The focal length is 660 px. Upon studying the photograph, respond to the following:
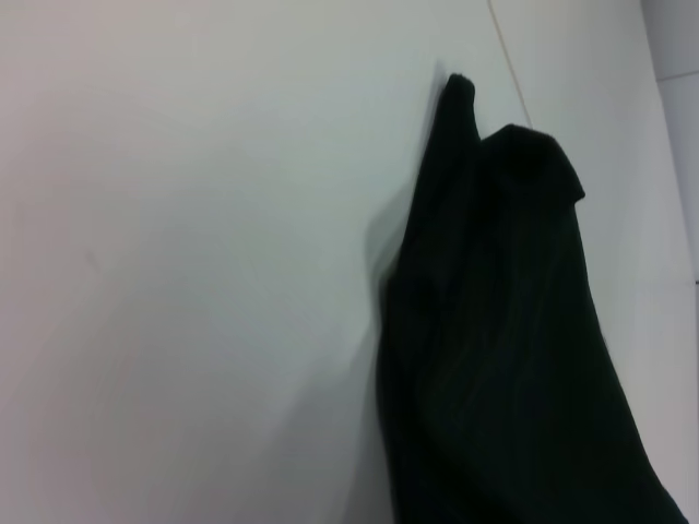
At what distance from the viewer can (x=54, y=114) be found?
114 mm

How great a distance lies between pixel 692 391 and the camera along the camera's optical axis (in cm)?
95.0

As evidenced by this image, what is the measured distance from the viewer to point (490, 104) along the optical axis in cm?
31.8

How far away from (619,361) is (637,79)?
1.211 feet

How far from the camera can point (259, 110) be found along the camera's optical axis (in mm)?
164

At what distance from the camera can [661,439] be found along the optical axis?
0.668 meters

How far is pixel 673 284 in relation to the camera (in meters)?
0.859

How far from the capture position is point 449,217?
241 millimetres

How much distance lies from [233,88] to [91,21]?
3.9cm

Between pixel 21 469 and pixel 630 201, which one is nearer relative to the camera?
pixel 21 469

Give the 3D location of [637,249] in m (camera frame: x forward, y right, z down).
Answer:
(0.641, 0.282, -0.016)

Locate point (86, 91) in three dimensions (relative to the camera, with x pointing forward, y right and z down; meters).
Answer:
(0.120, -0.046, -0.031)

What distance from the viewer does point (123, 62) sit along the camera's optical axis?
5.05 inches

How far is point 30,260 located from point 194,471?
5.4 cm

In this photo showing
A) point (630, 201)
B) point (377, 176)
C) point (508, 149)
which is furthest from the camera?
point (630, 201)

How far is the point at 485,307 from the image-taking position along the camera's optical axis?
0.238 metres

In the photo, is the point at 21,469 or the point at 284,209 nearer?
the point at 21,469

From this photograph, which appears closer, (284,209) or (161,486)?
(161,486)

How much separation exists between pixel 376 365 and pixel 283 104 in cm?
8.2

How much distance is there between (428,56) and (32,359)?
7.75 inches

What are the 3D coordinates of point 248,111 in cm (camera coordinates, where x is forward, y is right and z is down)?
(16.0, -2.2, -3.7)

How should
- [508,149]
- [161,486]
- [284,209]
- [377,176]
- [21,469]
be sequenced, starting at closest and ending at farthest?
[21,469] → [161,486] → [284,209] → [377,176] → [508,149]

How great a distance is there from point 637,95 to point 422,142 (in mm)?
579
